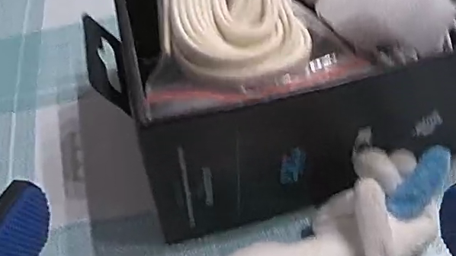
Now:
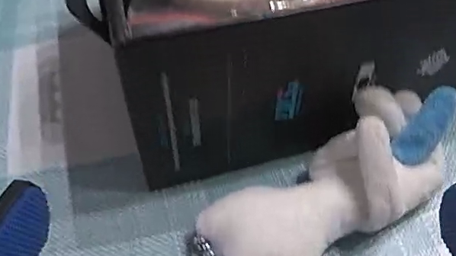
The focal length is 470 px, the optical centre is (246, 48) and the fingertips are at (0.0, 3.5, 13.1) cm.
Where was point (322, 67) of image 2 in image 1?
[322, 134]
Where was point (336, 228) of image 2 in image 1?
out of view
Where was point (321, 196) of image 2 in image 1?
[323, 250]
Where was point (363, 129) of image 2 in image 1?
[360, 190]
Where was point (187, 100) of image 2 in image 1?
[201, 168]
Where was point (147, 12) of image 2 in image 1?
[163, 88]
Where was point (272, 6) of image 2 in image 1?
[277, 81]
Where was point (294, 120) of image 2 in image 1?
[298, 181]
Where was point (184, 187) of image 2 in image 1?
[198, 241]
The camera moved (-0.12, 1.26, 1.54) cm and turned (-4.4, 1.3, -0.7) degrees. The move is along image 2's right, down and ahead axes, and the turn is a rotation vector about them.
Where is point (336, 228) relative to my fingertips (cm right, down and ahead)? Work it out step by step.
Same point in image 1: out of view, so can't triangulate
Estimated depth ≈ 13.9 cm
Right of the camera ≈ 2.9 cm
Down from the camera ≈ 5.7 cm
From the fingertips = (right, down, depth) − fingertips = (2.9, 5.7, 13.9) − (0.0, 3.5, 13.1) = (2.9, 2.2, 0.8) cm
Between the fingers? no
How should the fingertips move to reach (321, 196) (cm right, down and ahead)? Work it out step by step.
Same point in image 1: (323, 250)
Lens distortion: too large to triangulate
Estimated depth ≈ 14.2 cm
Right of the camera ≈ 2.4 cm
Down from the camera ≈ 4.7 cm
From the fingertips = (right, down, depth) − fingertips = (2.4, 4.7, 14.2) − (0.0, 3.5, 13.1) = (2.4, 1.2, 1.1) cm
Between the fingers? maybe
